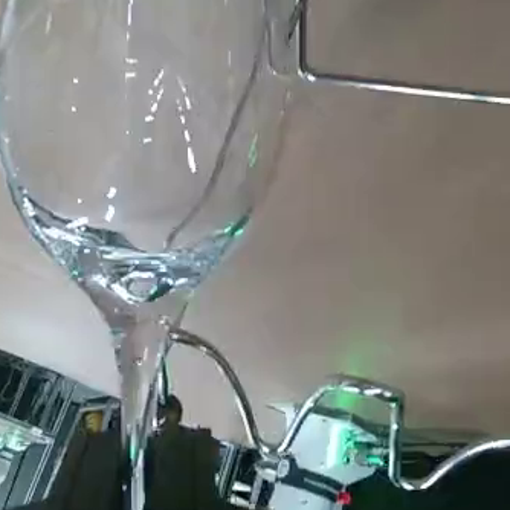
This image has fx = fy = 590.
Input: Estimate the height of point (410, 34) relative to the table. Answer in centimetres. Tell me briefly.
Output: Point (410, 34) is 0.0 centimeters above the table.
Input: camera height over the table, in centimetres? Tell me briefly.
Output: The camera is 30.0 centimeters above the table.
